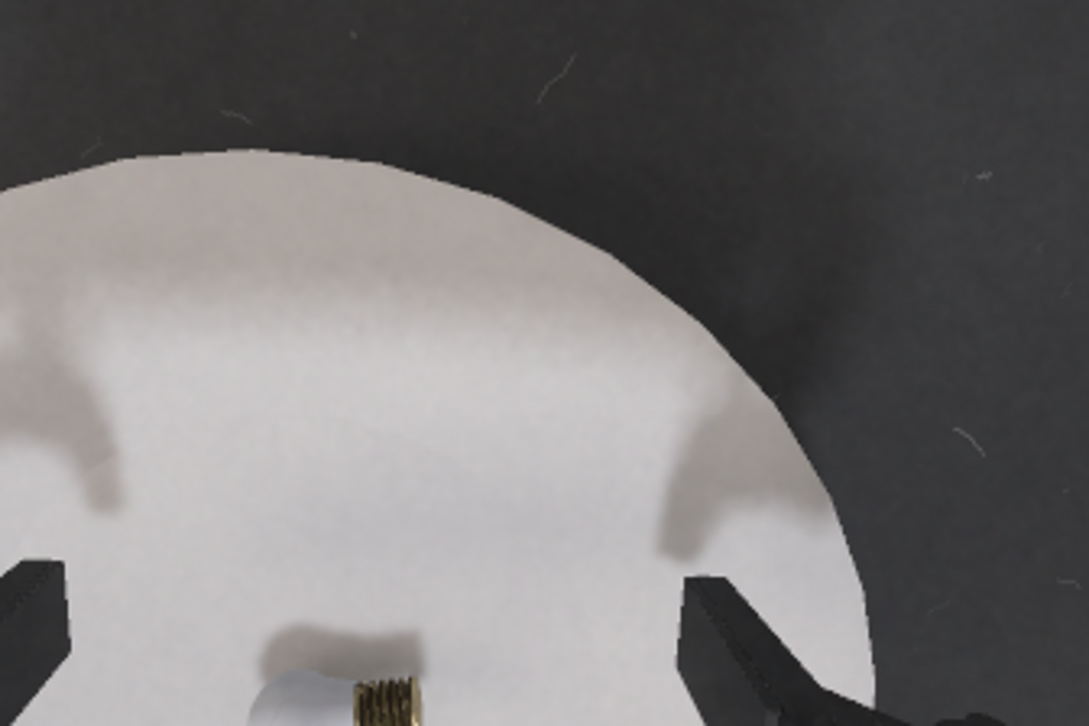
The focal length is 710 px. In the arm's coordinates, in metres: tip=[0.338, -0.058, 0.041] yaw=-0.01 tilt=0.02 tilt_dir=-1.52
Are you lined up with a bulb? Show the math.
Bulb: pixel (328, 721)
Going straight down, the gripper lands at: (386, 540)
Gap right in the picture: about -0.010 m
Gap up in the picture: about -0.029 m
Picture right, in the arm's axes = (cos(yaw), sin(yaw)) = (cos(-0.01), sin(-0.01)) = (1.000, -0.010)
Picture up, in the arm's axes = (-sin(yaw), cos(yaw)) = (0.010, 1.000)
Move = gap right * picture right + gap up * picture up = -0.010 * (1.000, -0.010) + (-0.029) * (0.010, 1.000) = (-0.010, -0.029) m
Goal = tip + move = (0.338, -0.058) + (-0.010, -0.029) = (0.328, -0.087) m
Length of the move = sqrt((-0.010)^2 + (-0.029)^2) = 0.031 m
Lined up (within 0.02 m)? 0.031 >= 0.02, so no
